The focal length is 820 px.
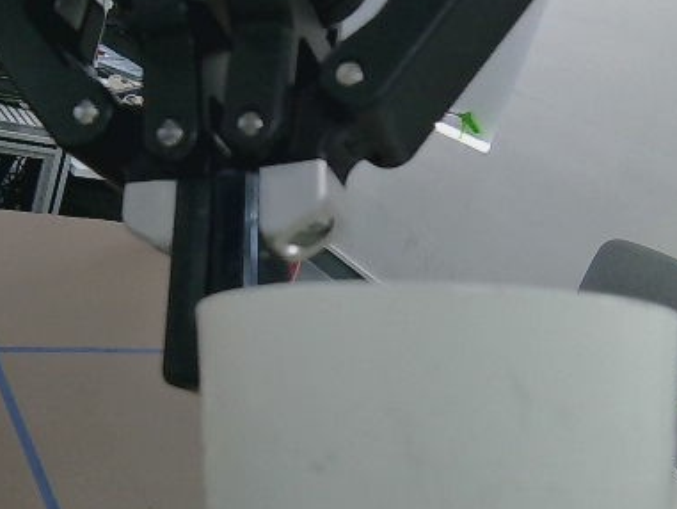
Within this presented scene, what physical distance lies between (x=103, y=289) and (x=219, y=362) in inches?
38.06

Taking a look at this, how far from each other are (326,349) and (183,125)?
0.071 meters

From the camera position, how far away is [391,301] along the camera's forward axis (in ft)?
0.366

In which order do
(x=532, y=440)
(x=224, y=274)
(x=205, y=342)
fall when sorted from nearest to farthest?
(x=532, y=440)
(x=205, y=342)
(x=224, y=274)

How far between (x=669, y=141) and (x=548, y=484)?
288.2 centimetres

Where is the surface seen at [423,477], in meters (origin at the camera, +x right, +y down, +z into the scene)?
(0.011, 0.030, 0.110)

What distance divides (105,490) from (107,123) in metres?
0.581

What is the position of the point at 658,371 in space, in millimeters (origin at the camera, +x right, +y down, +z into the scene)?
(47, 17, 124)

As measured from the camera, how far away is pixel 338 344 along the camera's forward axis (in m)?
0.114

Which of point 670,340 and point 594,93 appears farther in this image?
point 594,93

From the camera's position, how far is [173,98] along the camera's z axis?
16.9 cm

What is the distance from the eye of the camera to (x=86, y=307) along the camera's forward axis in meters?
0.988

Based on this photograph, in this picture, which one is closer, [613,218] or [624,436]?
[624,436]

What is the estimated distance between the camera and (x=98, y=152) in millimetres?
179

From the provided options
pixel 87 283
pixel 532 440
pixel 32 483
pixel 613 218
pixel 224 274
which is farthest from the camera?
pixel 613 218

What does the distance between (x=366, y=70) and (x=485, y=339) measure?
70mm

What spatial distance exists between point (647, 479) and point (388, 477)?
1.58 inches

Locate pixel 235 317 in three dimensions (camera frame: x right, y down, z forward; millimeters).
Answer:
(-16, 10, 125)

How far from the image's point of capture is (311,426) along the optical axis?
115 millimetres

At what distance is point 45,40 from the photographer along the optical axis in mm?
181

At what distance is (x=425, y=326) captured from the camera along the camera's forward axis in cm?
11.1

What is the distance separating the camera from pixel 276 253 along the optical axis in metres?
0.166

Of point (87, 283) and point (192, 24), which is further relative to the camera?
point (87, 283)
